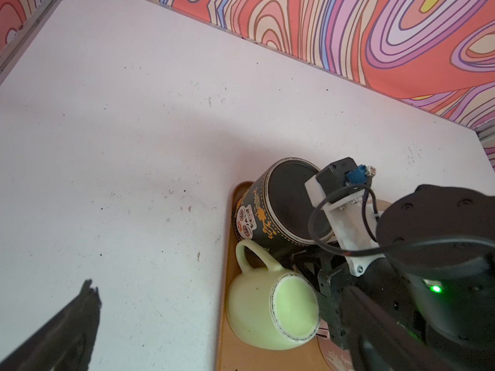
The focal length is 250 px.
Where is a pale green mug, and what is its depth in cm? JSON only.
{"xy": [266, 309], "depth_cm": 24.3}
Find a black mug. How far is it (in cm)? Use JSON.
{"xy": [263, 209], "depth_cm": 29.4}
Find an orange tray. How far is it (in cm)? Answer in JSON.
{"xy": [270, 367], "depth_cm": 30.8}
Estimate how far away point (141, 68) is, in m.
0.452
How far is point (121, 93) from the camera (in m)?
0.416
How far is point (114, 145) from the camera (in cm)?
37.3
